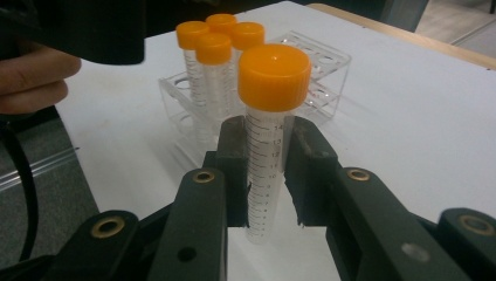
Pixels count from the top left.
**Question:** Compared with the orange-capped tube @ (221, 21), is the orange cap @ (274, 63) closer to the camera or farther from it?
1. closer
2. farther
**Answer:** 1

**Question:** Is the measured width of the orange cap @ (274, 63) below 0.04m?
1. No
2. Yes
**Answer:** 2

